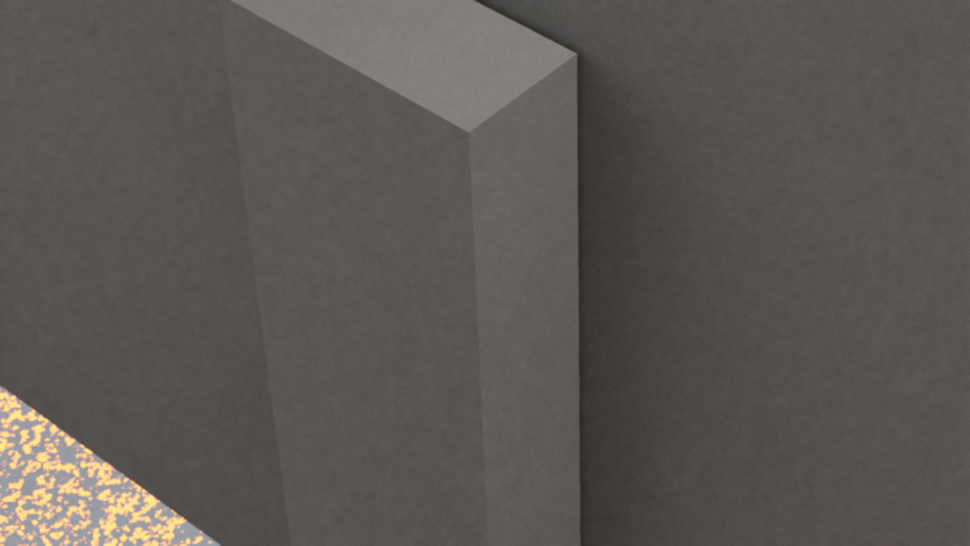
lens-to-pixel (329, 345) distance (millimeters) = 425
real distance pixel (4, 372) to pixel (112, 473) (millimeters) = 91
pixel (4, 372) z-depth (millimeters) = 607
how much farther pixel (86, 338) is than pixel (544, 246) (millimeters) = 169
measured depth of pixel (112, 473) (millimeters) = 691
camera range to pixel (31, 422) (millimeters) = 707
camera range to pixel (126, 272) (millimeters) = 527
